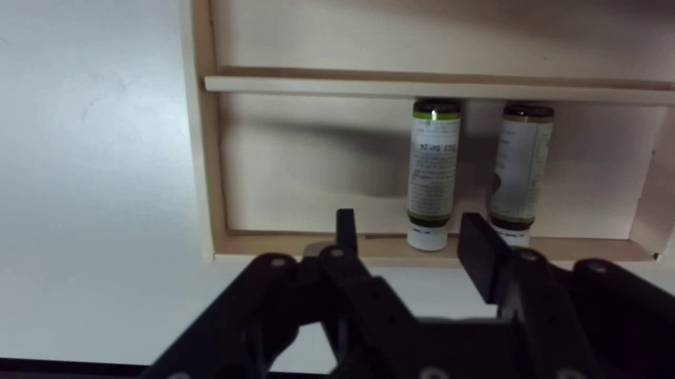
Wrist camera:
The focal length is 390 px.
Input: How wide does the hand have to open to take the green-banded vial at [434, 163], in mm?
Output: about 24 mm
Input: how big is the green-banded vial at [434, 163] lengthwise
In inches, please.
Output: about 3.2 in
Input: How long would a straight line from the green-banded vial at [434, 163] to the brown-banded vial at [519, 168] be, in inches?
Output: about 1.7 in
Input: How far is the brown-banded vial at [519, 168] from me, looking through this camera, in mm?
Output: about 198 mm
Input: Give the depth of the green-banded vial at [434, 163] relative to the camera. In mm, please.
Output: about 195 mm
